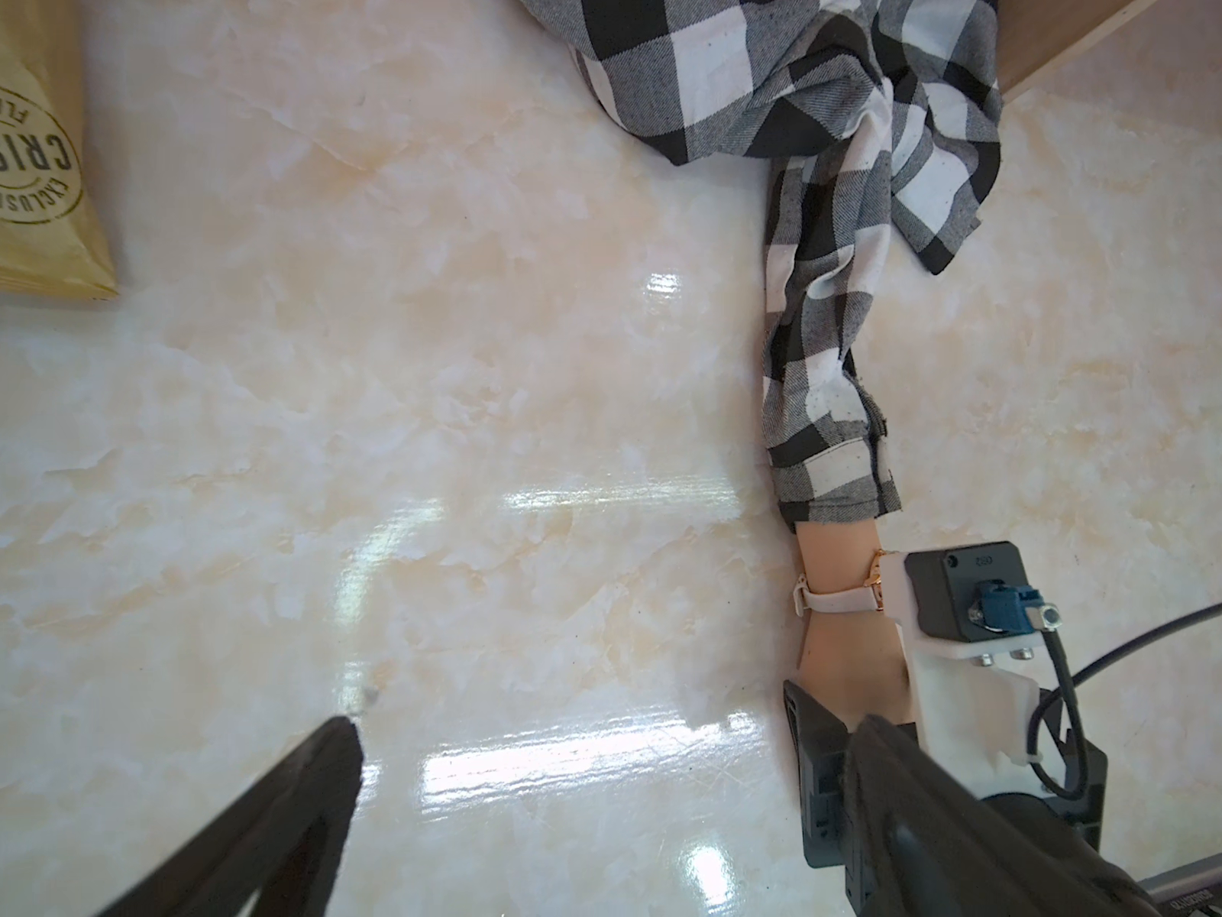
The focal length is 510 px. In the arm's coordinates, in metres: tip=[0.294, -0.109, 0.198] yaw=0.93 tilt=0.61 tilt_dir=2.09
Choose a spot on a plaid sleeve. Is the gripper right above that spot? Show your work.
Plaid sleeve: at (835, 87)
Going straight down, the gripper lands at: (519, 582)
Gap right in the picture ≈ 0.152 m
Gap up in the picture ≈ 0.241 m
Picture right, in the arm's axes = (cos(yaw), sin(yaw)) = (cos(0.93), sin(0.93)) = (0.598, 0.802)
Picture up, in the arm's axes = (-sin(yaw), cos(yaw)) = (-0.802, 0.598)
Move = gap right · picture right + gap up · picture up = 0.152 · (0.598, 0.802) + 0.241 · (-0.802, 0.598) = (-0.102, 0.266) m
New position = tip + move = (0.294, -0.109) + (-0.102, 0.266) = (0.192, 0.157) m
Distance to move = √((-0.102)² + 0.266²) = 0.285 m
Lined up (within 0.02 m)? 0.285 ≥ 0.02, so no
